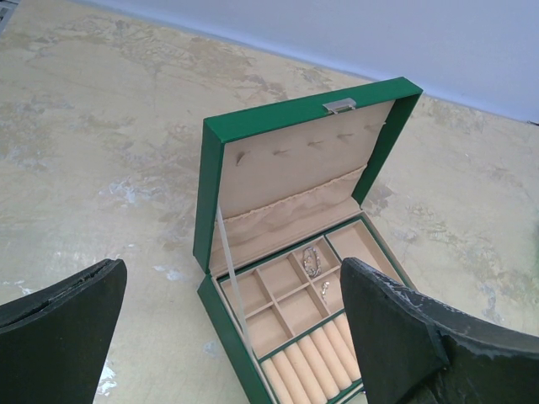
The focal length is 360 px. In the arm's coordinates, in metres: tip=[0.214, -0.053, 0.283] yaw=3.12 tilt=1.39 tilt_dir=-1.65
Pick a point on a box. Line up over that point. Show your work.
Box: pixel (296, 151)
Spot straight below the gripper: (169, 364)
Offset right in the picture ≈ 0.082 m
Offset up in the picture ≈ 0.163 m
Picture right, in the arm's axes = (cos(yaw), sin(yaw)) = (cos(3.12), sin(3.12)) = (-1.000, 0.022)
Picture up, in the arm's axes = (-sin(yaw), cos(yaw)) = (-0.022, -1.000)
Move = offset right × picture right + offset up × picture up = 0.082 × (-1.000, 0.022) + 0.163 × (-0.022, -1.000) = (-0.086, -0.161) m
Goal = tip + move = (0.214, -0.053) + (-0.086, -0.161) = (0.128, -0.214) m
Distance to move = √((-0.086)² + (-0.161)²) = 0.183 m
Lined up already (within 0.02 m)? 0.183 ≥ 0.02, so no
